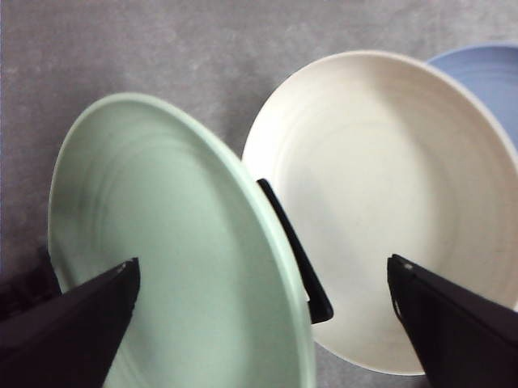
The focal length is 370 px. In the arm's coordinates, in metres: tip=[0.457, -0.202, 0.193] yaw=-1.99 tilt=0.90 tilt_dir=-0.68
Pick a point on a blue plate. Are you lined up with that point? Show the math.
Blue plate: pixel (484, 68)
Spot straight below the gripper: (264, 268)
Offset right in the picture ~ 0.206 m
Offset up in the picture ~ 0.204 m
Picture right, in the arm's axes = (cos(yaw), sin(yaw)) = (cos(-1.99), sin(-1.99)) = (-0.407, -0.913)
Picture up, in the arm's axes = (-sin(yaw), cos(yaw)) = (0.913, -0.407)
Move = offset right * picture right + offset up * picture up = 0.206 * (-0.407, -0.913) + 0.204 * (0.913, -0.407) = (0.102, -0.271) m
New position = tip + move = (0.457, -0.202) + (0.102, -0.271) = (0.559, -0.473) m
Distance to move = sqrt(0.102**2 + (-0.271)**2) = 0.290 m
Lined up (within 0.02 m)? 0.290 >= 0.02, so no
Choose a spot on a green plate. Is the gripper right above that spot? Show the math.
Green plate: pixel (148, 187)
Spot straight below the gripper: (264, 268)
Offset right in the picture ~ -0.046 m
Offset up in the picture ~ 0.051 m
Picture right, in the arm's axes = (cos(yaw), sin(yaw)) = (cos(-1.99), sin(-1.99)) = (-0.407, -0.913)
Picture up, in the arm's axes = (-sin(yaw), cos(yaw)) = (0.913, -0.407)
Move = offset right * picture right + offset up * picture up = -0.046 * (-0.407, -0.913) + 0.051 * (0.913, -0.407) = (0.065, 0.021) m
New position = tip + move = (0.457, -0.202) + (0.065, 0.021) = (0.522, -0.181) m
Distance to move = sqrt(0.065**2 + 0.021**2) = 0.068 m
Lined up (within 0.02 m)? 0.068 >= 0.02, so no
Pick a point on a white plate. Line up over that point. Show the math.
White plate: pixel (382, 157)
Spot straight below the gripper: (264, 268)
Offset right in the picture ~ 0.091 m
Offset up in the picture ~ 0.093 m
Picture right, in the arm's axes = (cos(yaw), sin(yaw)) = (cos(-1.99), sin(-1.99)) = (-0.407, -0.913)
Picture up, in the arm's axes = (-sin(yaw), cos(yaw)) = (0.913, -0.407)
Move = offset right * picture right + offset up * picture up = 0.091 * (-0.407, -0.913) + 0.093 * (0.913, -0.407) = (0.048, -0.121) m
New position = tip + move = (0.457, -0.202) + (0.048, -0.121) = (0.505, -0.323) m
Distance to move = sqrt(0.048**2 + (-0.121)**2) = 0.130 m
Already lined up (within 0.02 m)? 0.130 >= 0.02, so no
